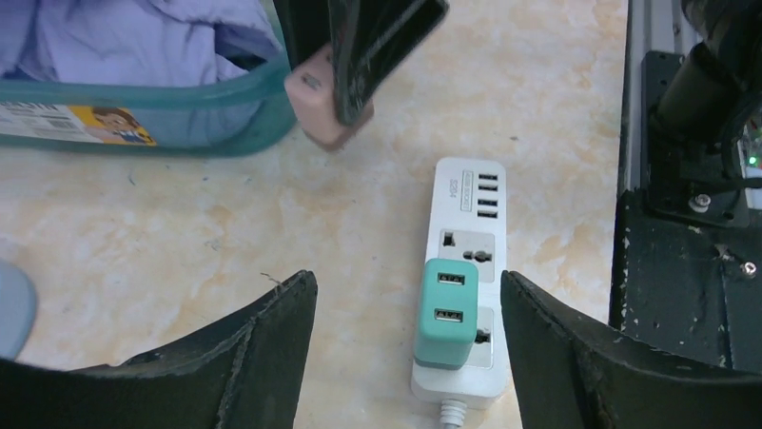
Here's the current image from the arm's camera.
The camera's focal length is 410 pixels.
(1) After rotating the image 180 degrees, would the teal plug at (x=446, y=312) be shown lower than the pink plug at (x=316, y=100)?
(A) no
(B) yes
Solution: (A) no
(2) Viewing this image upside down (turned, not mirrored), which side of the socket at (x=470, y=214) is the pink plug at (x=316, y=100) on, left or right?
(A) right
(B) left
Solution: (A) right
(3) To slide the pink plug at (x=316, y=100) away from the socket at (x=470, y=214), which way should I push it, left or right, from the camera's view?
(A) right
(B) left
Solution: (B) left
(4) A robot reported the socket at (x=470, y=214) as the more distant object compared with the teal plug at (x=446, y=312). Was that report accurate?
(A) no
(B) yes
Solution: (B) yes
